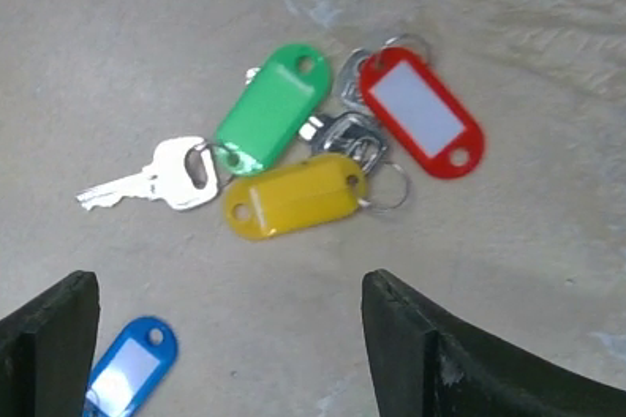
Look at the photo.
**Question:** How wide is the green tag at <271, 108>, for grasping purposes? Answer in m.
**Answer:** 0.023

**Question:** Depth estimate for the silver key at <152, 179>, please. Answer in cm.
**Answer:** 22.0

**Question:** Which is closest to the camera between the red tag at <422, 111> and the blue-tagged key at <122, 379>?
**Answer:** red tag

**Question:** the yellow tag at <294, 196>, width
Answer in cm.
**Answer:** 2.2

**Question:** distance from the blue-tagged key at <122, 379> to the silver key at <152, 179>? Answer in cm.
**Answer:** 7.5

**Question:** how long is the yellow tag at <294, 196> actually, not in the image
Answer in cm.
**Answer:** 5.0

